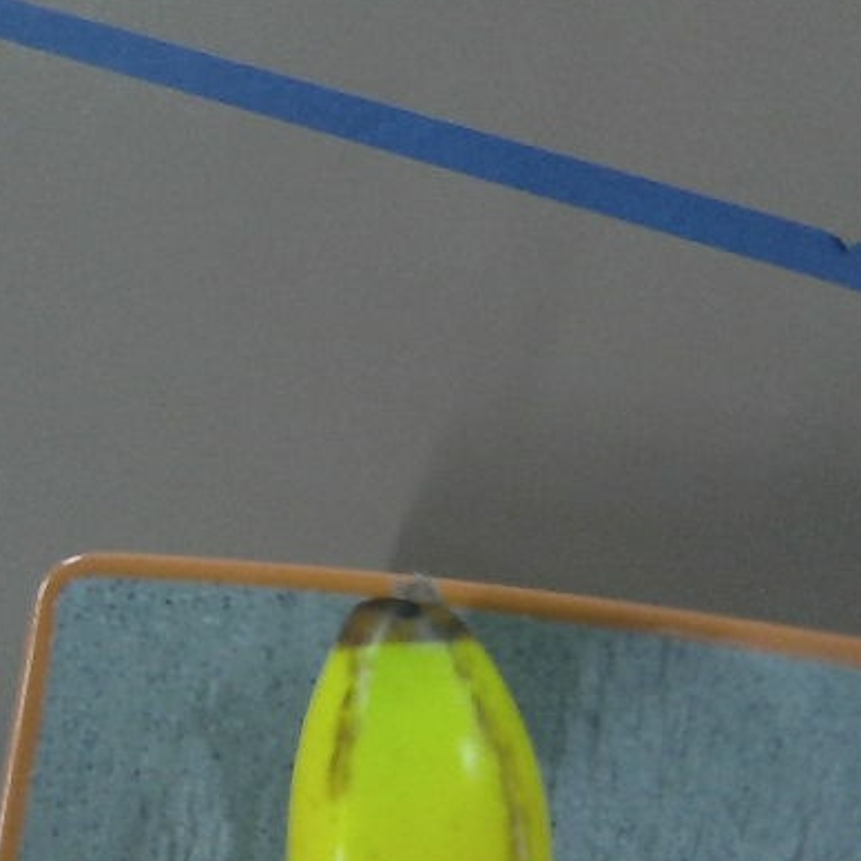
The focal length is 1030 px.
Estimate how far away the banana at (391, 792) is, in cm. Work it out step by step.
Real span ~ 3.6 cm
Edges: (291, 792), (543, 792)
Span in pixels = 543 - 291 = 252 px
Depth = focal length * real span / span in pixels = 1030 * 3.6 / 252 = 14.7 cm
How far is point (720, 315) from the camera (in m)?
0.217
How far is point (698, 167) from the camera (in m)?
0.220
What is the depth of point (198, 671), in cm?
17.1
